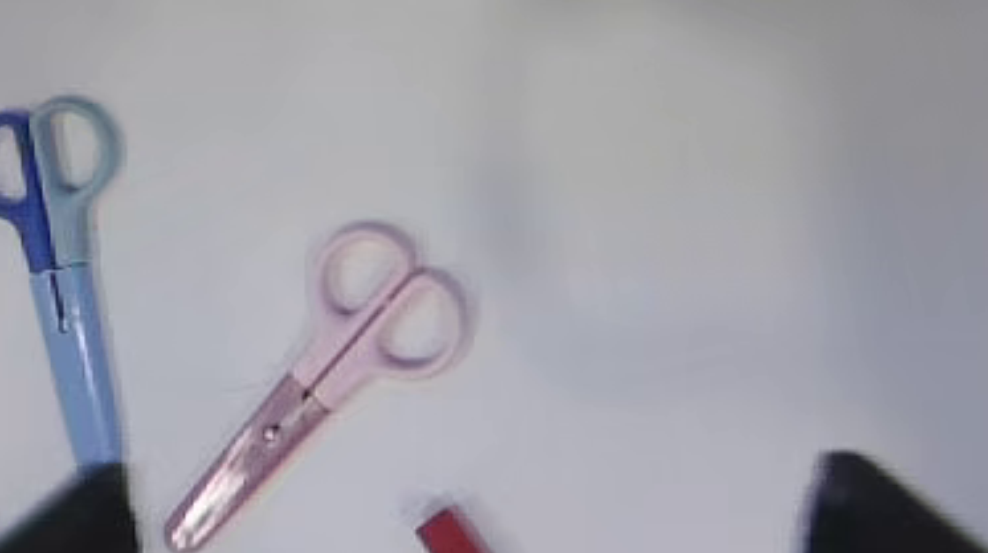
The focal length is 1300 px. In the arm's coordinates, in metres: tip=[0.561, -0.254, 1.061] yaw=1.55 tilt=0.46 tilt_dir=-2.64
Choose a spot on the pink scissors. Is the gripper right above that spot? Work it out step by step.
Pink scissors: pixel (321, 382)
Where the gripper would land: (667, 281)
Offset right in the picture ≈ -0.105 m
Offset up in the picture ≈ -0.032 m
Picture right, in the arm's axes = (cos(yaw), sin(yaw)) = (cos(1.55), sin(1.55)) = (0.021, 1.000)
Picture up, in the arm's axes = (-sin(yaw), cos(yaw)) = (-1.000, 0.021)
Move = offset right × picture right + offset up × picture up = -0.105 × (0.021, 1.000) + (-0.032) × (-1.000, 0.021) = (0.030, -0.106) m
Goal = tip + move = (0.561, -0.254) + (0.030, -0.106) = (0.591, -0.360) m
Length of the move = √(0.030² + (-0.106)²) = 0.110 m
Lined up (within 0.02 m)? 0.110 ≥ 0.02, so no
